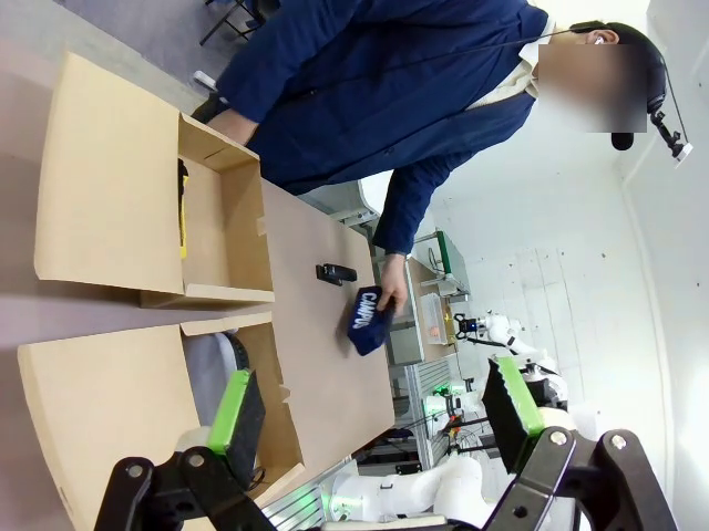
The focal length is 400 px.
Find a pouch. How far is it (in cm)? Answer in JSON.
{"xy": [369, 319], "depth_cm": 97.1}
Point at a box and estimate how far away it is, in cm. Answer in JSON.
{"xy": [110, 189], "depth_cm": 34.5}
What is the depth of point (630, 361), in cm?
287.5
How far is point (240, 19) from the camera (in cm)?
213.7
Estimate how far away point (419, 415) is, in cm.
195.6
